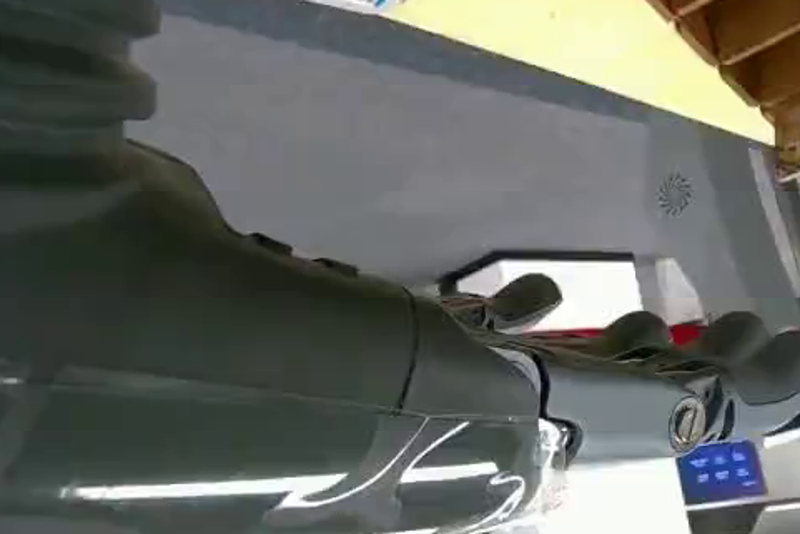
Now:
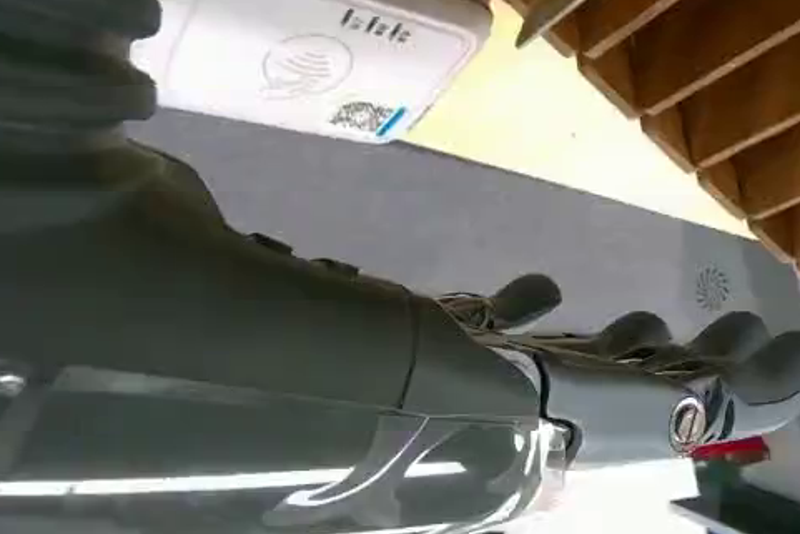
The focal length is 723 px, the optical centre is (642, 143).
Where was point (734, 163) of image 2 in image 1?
[707, 11]
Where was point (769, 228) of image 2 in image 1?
[738, 73]
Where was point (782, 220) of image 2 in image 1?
[750, 64]
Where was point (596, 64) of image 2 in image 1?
out of view
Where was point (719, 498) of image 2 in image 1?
hidden
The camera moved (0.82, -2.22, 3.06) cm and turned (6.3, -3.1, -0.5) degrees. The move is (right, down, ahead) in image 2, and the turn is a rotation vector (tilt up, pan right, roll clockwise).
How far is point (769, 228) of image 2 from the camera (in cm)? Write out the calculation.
Same point in image 1: (738, 73)
Lens distortion: small
With the camera's turn undone = (738, 73) rotated by (-6.3, 3.1, 0.5) degrees = (778, 153)
Shift in y = 153 - 228 = -75 px
Pixels from centre = 153 - 143 = 10 px
Depth = (focal length × move down - pixels from centre × move ahead) / shift = (723 × (-2.22) - 10 × 3.06) / (-75) = (-1605.06 - 30.6) / (-75) = -1635.66 / (-75) = 21.8 cm
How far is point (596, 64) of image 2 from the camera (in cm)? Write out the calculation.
Same point in image 1: out of view, so can't triangulate
Depth by eye ≈ 18.4 cm
